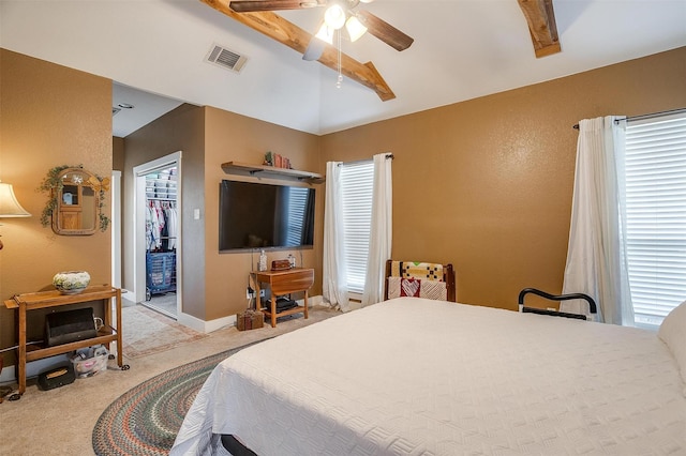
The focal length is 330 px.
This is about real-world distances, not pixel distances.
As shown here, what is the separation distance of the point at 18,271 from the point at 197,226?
158 centimetres

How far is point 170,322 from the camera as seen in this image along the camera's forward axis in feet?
13.7

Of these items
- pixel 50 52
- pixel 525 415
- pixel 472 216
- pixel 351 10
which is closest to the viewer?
pixel 525 415

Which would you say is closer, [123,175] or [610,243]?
[610,243]

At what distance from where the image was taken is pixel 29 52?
2.60m

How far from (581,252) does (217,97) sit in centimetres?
396

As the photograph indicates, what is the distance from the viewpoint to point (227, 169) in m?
3.98

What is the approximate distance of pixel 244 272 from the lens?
4.16m

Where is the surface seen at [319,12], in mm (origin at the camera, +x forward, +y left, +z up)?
(2988, 211, 1973)

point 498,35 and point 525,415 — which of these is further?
point 498,35

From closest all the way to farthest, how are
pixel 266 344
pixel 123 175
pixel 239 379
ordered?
pixel 239 379 → pixel 266 344 → pixel 123 175

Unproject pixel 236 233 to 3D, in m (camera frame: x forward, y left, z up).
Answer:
(4.02, 1.31, -0.07)

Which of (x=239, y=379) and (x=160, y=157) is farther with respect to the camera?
(x=160, y=157)

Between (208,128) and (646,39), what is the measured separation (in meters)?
4.12

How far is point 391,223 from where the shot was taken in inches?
166

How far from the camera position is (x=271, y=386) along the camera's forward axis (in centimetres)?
125

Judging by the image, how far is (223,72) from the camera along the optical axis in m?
3.46

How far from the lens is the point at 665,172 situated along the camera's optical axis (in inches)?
103

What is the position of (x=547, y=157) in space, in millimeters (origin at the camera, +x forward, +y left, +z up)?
(3113, -1943, 668)

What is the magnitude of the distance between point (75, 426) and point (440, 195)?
3.68 m

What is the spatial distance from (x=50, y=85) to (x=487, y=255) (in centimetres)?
430

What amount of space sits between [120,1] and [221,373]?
288cm

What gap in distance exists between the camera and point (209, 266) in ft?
12.5
